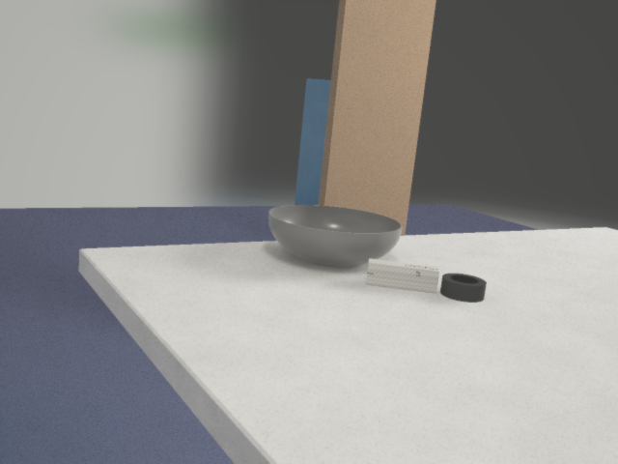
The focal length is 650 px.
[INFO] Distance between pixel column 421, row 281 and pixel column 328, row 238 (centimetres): 11.6 centimeters
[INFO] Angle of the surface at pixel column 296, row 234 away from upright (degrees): 9 degrees
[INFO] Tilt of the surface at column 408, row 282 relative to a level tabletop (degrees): 90 degrees
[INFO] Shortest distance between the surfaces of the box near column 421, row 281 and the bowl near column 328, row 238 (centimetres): 1.3 centimeters
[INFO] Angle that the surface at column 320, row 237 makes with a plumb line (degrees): 7 degrees
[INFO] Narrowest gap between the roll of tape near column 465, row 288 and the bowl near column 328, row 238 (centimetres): 7.6 centimeters
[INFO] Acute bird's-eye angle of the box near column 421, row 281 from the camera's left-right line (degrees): 6 degrees
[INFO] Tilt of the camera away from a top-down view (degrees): 78 degrees
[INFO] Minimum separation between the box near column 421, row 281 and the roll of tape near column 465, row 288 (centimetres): 0.5 centimeters
